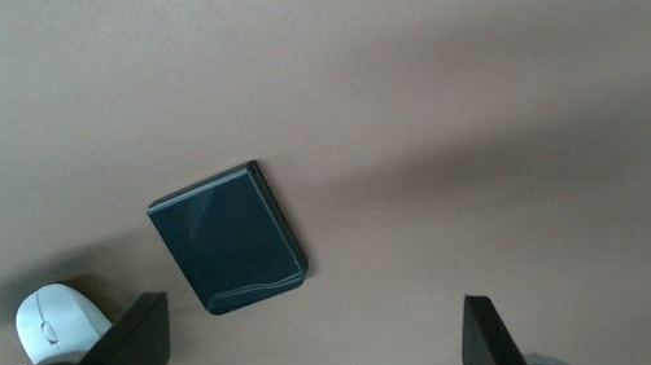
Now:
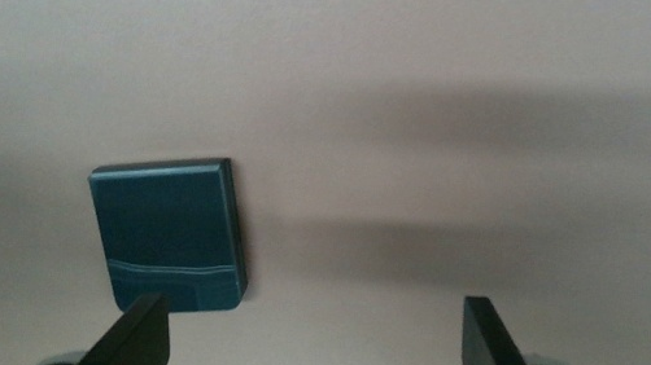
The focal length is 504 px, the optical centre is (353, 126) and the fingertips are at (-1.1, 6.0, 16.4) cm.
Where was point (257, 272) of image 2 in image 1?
[311, 247]
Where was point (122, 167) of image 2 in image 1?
[171, 196]
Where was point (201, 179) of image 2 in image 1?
[235, 185]
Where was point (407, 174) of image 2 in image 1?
[424, 113]
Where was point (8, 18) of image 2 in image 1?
[42, 105]
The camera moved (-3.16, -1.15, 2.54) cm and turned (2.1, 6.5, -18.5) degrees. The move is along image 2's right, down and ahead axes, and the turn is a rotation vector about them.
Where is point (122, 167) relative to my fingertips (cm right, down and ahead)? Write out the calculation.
Match in image 1: (171, 196)
Lens distortion: small
Corrected for the turn = (171, 196) rotated by (-2.1, -6.5, 18.5) degrees = (87, 144)
Parallax in x = 87 - 122 = -35 px
Pixels from centre = 87 - 353 = -266 px
Depth = (focal length · move right - pixels from centre · move ahead) / parallax = (504 · (-3.16) - (-266) · 2.54) / (-35) = (-1592.64 - (-675.64)) / (-35) = -917 / (-35) = 26.2 cm
Right of the camera ≈ -12.1 cm
Down from the camera ≈ 2.2 cm
Offset = (right, down, depth) - fingertips = (-12.1, 2.2, 26.2) - (-1.1, 6.0, 16.4) = (-11.0, -3.8, 9.8) cm
Between the fingers? no
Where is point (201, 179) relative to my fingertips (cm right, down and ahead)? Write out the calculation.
Match in image 1: (235, 185)
Lens distortion: small
Corrected for the turn = (235, 185) rotated by (-2.1, -6.5, 18.5) degrees = (157, 154)
Parallax in x = 157 - 201 = -44 px
Pixels from centre = 157 - 353 = -196 px
Depth = (focal length · move right - pixels from centre · move ahead) / parallax = (504 · (-3.16) - (-196) · 2.54) / (-44) = (-1592.64 - (-497.84)) / (-44) = -1094.8 / (-44) = 24.9 cm
Right of the camera = (x - centre x) · depth / focal length = (201 - 353) · 24.9 / 504 = -7.5 cm
Down from the camera = (y - centre y) · depth / focal length = (179 - 126) · 24.9 / 504 = 2.6 cm
Offset = (right, down, depth) - fingertips = (-7.5, 2.6, 24.9) - (-1.1, 6.0, 16.4) = (-6.4, -3.4, 8.5) cm
Between the fingers? no
